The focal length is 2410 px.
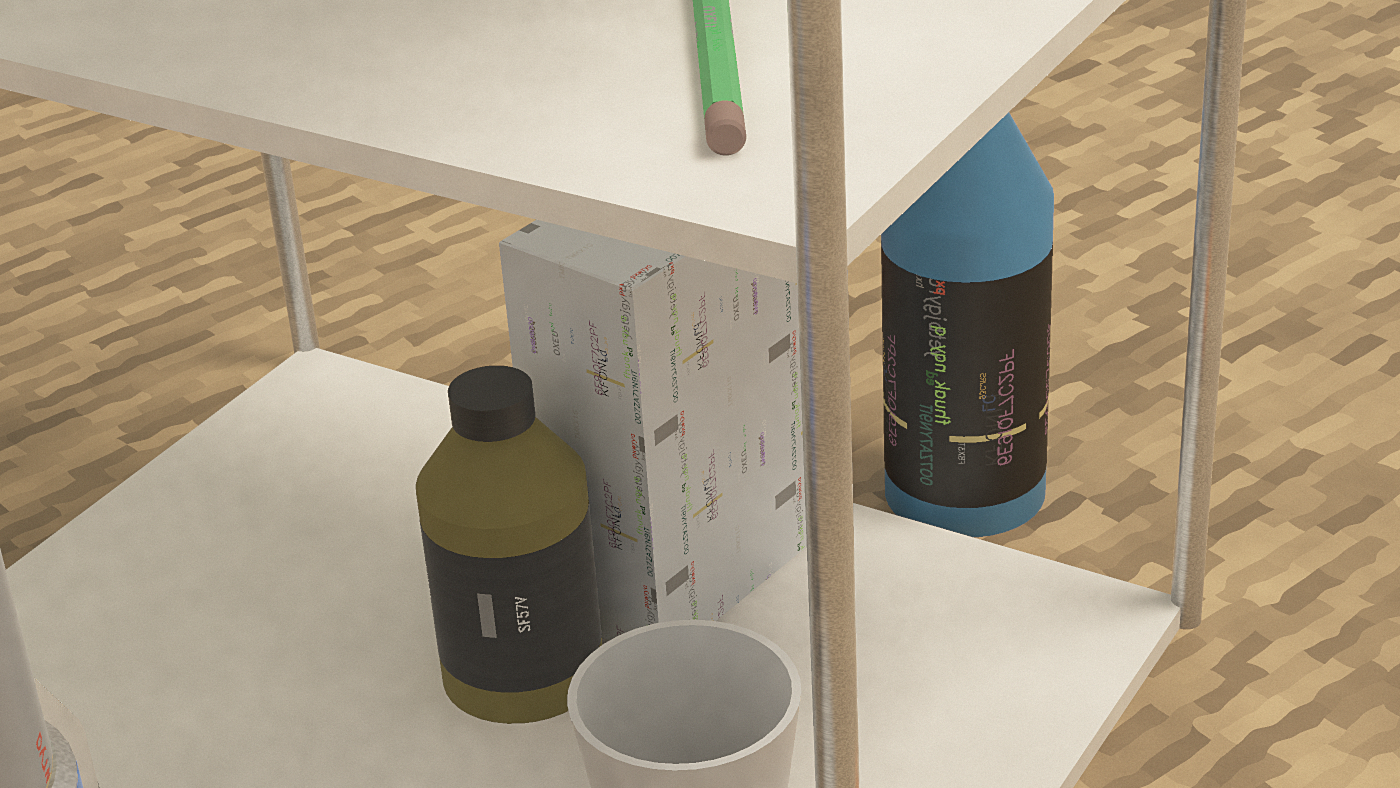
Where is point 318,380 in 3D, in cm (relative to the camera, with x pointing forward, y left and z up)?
(110.6, 17.5, 0.6)

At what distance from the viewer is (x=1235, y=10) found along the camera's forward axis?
79.7 centimetres

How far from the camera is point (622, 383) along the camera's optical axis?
0.855 m

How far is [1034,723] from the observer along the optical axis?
2.880 ft

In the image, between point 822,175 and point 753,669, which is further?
point 753,669

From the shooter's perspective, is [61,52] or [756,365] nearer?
[61,52]

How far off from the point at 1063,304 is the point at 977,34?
1.588 feet

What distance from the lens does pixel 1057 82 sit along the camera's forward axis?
135.3cm

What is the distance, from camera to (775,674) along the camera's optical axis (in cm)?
79.3

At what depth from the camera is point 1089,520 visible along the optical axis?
3.278ft

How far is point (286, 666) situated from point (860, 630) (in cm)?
22.2

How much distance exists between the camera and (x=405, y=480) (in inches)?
40.68

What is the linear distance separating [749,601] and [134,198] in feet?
1.667

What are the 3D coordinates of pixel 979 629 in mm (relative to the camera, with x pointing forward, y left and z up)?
(926, -107, -91)

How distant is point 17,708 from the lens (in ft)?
1.752

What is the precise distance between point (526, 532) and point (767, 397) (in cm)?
12.1
